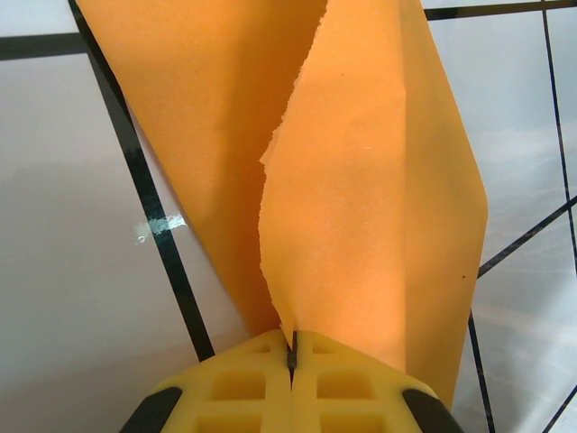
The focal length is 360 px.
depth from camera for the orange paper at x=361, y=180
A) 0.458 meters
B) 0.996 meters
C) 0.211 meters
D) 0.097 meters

D)

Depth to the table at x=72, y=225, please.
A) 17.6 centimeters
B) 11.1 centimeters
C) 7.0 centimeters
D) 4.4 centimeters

C)

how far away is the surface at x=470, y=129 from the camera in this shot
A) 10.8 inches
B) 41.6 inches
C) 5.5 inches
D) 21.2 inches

C)

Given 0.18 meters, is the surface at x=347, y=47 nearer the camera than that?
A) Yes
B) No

A)

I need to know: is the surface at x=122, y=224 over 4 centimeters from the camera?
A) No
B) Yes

B)

